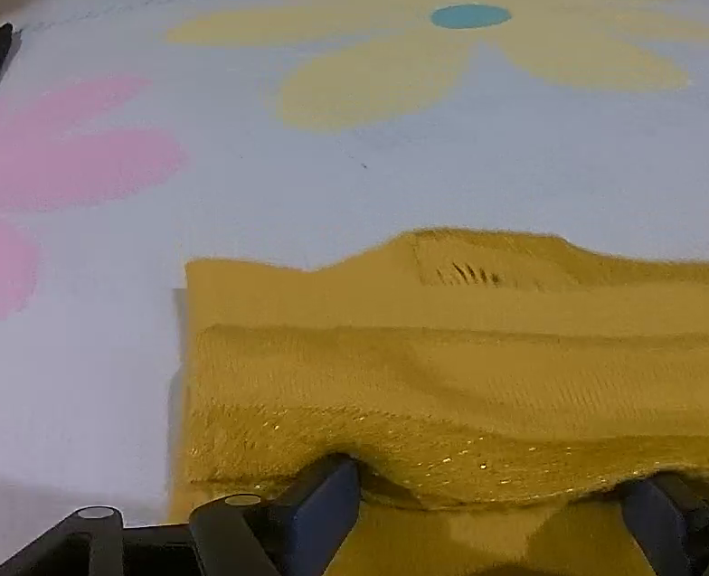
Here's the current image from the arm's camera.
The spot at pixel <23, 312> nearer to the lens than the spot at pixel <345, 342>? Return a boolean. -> False
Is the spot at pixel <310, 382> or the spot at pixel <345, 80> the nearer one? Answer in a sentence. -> That would be the spot at pixel <310, 382>.
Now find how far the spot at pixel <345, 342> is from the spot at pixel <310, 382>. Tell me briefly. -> 1.6 centimeters
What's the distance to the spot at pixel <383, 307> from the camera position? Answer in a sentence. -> The camera is 17.0 centimeters from the spot at pixel <383, 307>.
